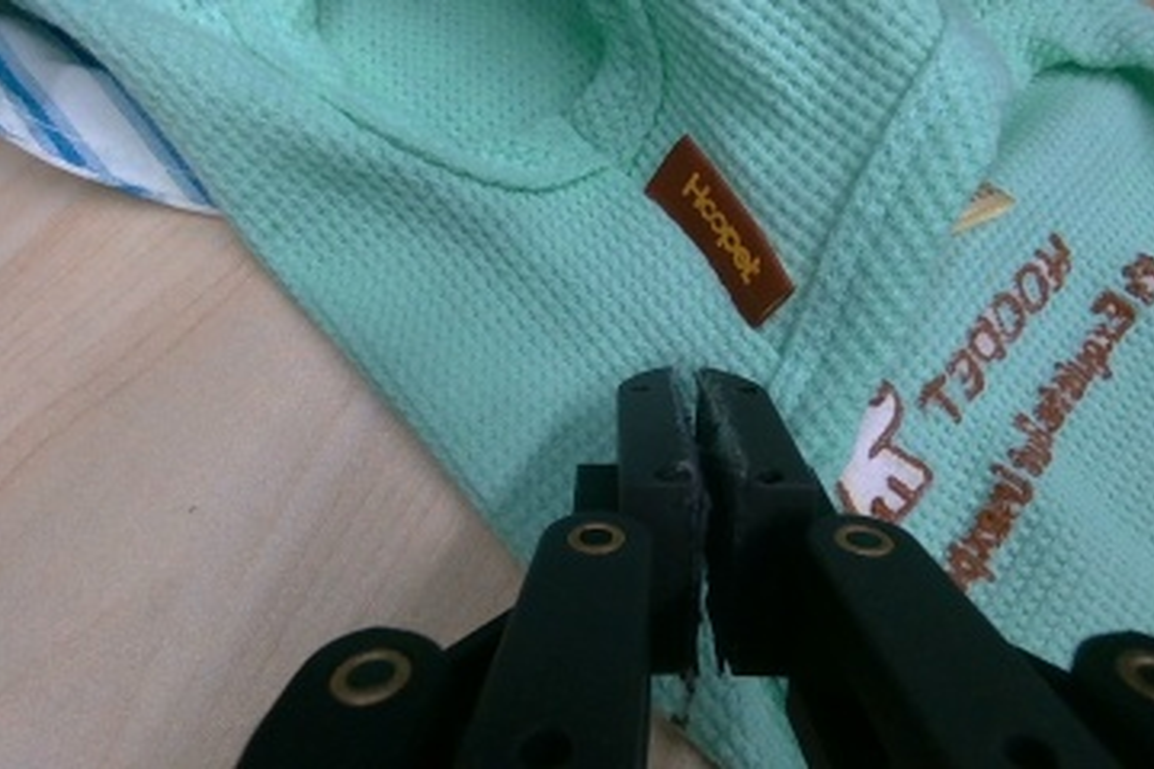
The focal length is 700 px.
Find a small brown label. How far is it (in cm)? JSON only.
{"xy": [687, 187], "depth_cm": 10.2}
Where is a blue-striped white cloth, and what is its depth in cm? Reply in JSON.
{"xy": [27, 81], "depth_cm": 10.3}
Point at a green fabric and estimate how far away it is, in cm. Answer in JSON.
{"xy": [424, 142], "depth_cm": 10.0}
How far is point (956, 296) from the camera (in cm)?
10.8
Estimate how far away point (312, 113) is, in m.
0.10
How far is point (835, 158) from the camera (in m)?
0.10
